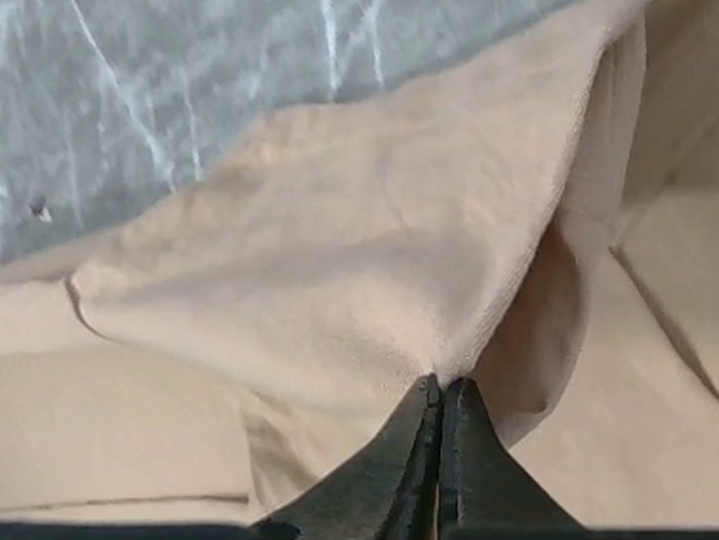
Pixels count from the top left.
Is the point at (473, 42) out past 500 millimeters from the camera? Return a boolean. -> false
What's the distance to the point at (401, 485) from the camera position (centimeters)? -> About 9.0 centimeters from the camera.
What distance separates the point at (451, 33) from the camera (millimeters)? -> It's about 249 millimeters away.
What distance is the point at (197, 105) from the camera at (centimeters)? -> Estimated at 32.6 centimeters.
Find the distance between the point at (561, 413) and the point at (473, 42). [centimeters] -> About 12.7 centimeters.
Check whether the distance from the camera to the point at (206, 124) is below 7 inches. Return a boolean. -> false
